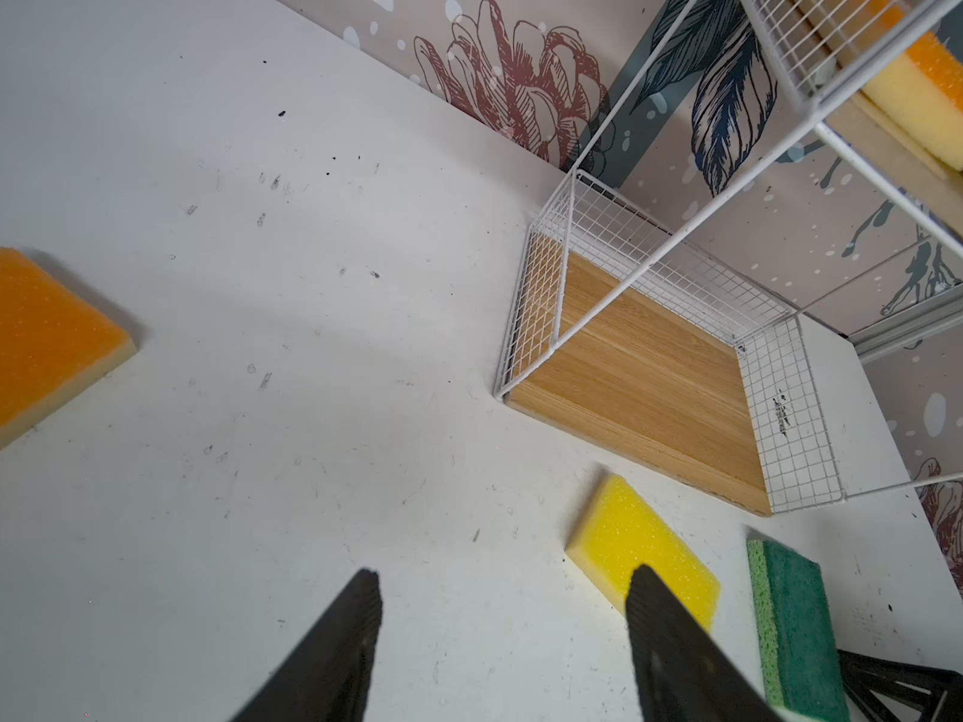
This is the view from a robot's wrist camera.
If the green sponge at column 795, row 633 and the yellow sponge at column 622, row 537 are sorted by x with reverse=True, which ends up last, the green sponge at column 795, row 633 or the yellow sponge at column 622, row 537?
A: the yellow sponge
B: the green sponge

A

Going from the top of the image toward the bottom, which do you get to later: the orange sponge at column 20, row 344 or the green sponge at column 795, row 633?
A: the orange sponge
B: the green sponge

B

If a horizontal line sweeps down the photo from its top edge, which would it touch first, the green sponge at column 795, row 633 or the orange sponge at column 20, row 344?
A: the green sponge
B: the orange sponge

B

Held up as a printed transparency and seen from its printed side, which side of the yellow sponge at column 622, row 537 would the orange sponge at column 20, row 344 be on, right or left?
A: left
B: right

A

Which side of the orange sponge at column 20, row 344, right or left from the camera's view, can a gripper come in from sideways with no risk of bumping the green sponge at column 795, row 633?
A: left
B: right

A

